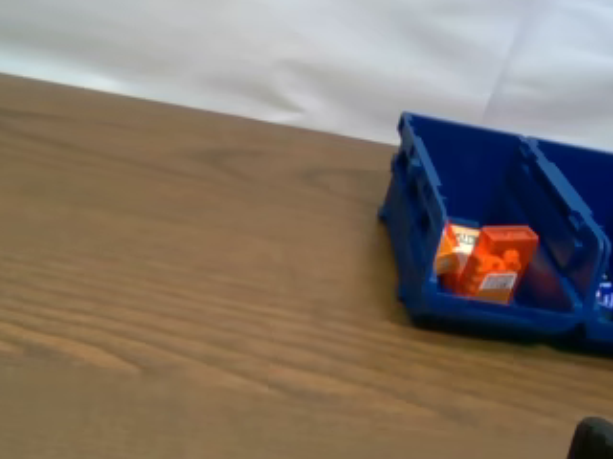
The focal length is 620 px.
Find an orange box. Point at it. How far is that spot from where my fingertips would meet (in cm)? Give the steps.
Where the fingertips would meet: pixel (256, 455), depth: about 9.6 cm
Orange box: pixel (495, 268), depth: about 38.0 cm
Ahead = object depth - fingertip depth = 38.0 - 9.6 = 28.4 cm
Right of the fingertips: about 14.7 cm
Down from the fingertips: about -0.9 cm
Total distance = sqrt(ahead^2 + right^2 + down^2) = sqrt(28.4^2 + 14.7^2 + (-0.9)^2) = 32.0 cm
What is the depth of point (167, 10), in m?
0.563
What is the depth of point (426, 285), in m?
0.371
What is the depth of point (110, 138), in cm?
53.3
